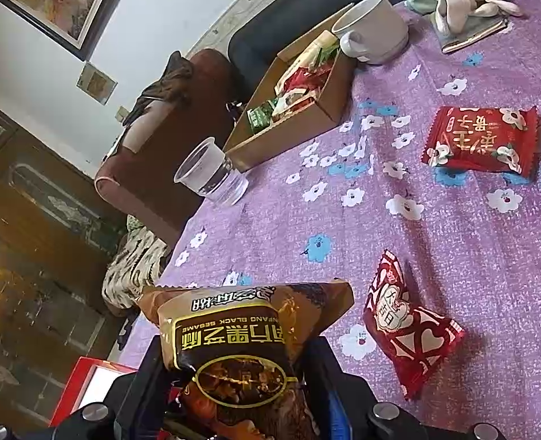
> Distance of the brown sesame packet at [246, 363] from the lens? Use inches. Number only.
3.5
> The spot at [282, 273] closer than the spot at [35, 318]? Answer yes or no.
yes
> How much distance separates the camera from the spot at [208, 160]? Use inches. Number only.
16.8
